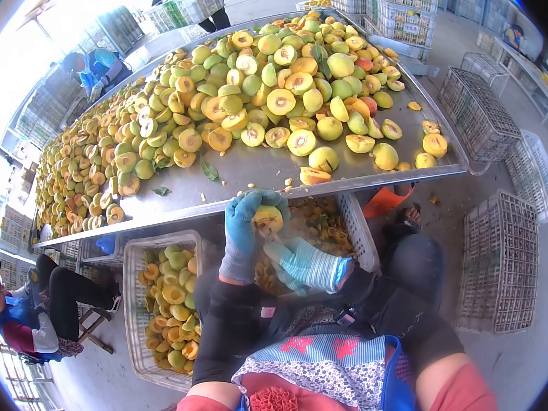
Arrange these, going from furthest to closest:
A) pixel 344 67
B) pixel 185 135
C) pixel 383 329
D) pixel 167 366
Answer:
1. pixel 167 366
2. pixel 185 135
3. pixel 344 67
4. pixel 383 329

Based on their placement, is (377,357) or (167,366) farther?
(167,366)

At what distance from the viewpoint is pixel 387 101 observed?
0.46m

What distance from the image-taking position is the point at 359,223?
1.685 ft

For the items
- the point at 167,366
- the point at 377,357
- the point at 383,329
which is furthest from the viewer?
the point at 167,366

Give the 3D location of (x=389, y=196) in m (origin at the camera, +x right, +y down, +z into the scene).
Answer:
(0.339, -0.028, 0.551)

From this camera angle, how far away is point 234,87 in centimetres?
45.1

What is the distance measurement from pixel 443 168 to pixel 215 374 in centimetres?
55.7

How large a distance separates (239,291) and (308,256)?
12.6 centimetres

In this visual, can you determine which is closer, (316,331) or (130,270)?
(316,331)

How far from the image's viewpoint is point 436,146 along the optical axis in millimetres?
351

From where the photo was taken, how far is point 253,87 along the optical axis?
458mm

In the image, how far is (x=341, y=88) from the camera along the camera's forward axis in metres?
0.43

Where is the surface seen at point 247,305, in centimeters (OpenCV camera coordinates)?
(-4.4, 16.7, 32.1)

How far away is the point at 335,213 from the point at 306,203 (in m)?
0.13

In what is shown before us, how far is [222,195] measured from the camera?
0.46 metres

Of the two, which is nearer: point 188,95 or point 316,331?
point 316,331

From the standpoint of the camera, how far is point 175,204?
494mm

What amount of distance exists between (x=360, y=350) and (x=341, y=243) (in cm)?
44.5

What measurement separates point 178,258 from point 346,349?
1.880ft

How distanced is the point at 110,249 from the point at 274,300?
2.501 ft

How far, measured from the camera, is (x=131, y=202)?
54.0 centimetres

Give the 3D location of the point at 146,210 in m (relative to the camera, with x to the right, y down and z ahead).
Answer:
(-0.356, 0.012, 0.510)
